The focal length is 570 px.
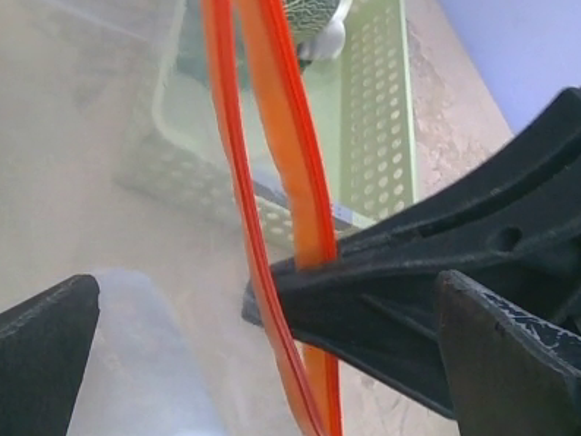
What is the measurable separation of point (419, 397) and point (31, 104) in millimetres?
298

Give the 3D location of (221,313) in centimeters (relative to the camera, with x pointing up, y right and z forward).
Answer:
(-6.3, -4.6, 38.3)

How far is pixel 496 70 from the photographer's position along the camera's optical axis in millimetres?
790

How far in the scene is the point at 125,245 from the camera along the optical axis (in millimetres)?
360

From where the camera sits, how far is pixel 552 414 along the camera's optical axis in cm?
8.5

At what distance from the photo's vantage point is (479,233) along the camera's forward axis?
0.160m

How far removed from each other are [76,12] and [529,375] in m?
0.404

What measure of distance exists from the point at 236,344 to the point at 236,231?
0.081 m

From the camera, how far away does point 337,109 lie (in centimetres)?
53.7

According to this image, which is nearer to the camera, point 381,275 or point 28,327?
point 28,327

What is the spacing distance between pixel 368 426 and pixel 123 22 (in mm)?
353

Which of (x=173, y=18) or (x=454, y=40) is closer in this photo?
(x=173, y=18)

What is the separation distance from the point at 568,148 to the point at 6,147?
1.003 ft

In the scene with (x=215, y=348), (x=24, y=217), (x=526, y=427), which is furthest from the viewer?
(x=215, y=348)

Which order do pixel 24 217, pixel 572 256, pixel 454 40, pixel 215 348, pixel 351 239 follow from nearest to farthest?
1. pixel 572 256
2. pixel 351 239
3. pixel 24 217
4. pixel 215 348
5. pixel 454 40

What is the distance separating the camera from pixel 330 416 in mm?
204

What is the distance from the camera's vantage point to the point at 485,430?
11.2cm

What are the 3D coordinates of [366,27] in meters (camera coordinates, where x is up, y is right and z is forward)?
(0.189, 0.075, 0.554)

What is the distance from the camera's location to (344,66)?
0.560m

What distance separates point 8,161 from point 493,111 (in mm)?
611

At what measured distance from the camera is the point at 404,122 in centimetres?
45.8

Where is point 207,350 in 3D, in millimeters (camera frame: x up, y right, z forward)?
(-84, -53, 368)
